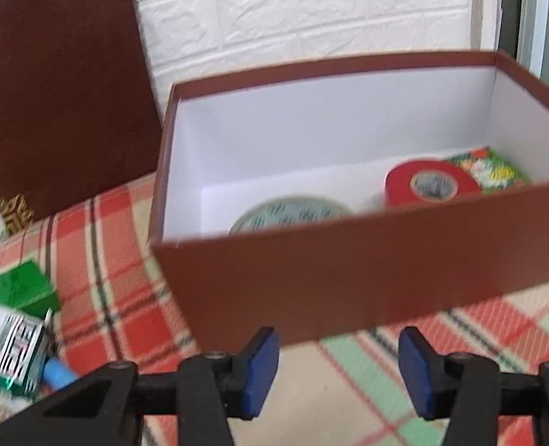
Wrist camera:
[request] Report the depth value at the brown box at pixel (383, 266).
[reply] 8 in
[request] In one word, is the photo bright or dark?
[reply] Bright
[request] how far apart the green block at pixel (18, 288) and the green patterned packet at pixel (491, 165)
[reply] 16 in
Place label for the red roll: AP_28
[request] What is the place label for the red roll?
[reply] AP_28
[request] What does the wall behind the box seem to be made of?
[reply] White-painted brick
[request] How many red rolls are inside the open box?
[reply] There is one red roll in the box.
